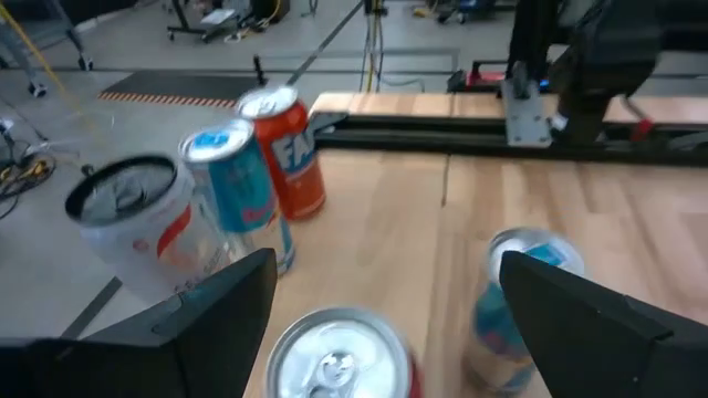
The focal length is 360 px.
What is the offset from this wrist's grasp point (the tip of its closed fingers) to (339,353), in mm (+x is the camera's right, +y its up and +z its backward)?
(-17, -39, -29)

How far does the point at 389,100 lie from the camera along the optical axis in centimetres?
61.9

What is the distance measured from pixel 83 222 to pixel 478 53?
313.9 centimetres

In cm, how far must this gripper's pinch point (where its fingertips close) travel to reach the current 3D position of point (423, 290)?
19.8

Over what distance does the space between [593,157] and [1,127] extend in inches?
135.72

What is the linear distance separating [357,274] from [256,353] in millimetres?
225

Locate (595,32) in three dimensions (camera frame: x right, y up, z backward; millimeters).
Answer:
(244, 174, -362)

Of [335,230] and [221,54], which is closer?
[335,230]

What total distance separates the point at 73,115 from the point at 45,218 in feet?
4.14

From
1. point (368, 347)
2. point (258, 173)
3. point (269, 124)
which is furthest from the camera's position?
point (269, 124)

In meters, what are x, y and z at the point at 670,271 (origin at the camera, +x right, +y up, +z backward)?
(0.294, -0.065, -0.332)

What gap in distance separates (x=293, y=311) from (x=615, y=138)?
0.46 m

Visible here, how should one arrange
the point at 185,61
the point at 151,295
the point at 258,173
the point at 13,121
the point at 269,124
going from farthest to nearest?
the point at 185,61 → the point at 13,121 → the point at 269,124 → the point at 258,173 → the point at 151,295

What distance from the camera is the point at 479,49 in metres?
2.90

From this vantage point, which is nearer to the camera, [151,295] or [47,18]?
[151,295]

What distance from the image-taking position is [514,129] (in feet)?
1.59

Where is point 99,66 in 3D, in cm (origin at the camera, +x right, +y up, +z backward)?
(-250.9, 131.7, -344.1)

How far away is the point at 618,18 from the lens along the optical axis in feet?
1.16

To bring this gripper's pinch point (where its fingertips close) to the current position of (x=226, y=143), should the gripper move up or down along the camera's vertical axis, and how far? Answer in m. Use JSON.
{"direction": "up", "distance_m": 0.059}

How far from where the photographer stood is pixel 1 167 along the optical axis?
7.313ft

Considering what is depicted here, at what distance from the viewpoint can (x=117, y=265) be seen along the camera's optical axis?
178 millimetres

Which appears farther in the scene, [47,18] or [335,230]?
[47,18]

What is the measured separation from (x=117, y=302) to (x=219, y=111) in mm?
1509

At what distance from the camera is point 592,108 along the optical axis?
16.74 inches

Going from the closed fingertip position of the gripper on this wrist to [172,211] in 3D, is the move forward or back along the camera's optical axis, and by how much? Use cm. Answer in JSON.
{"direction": "forward", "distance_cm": 6.8}

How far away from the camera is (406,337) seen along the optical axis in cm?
26.6

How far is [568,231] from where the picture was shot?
1.247ft
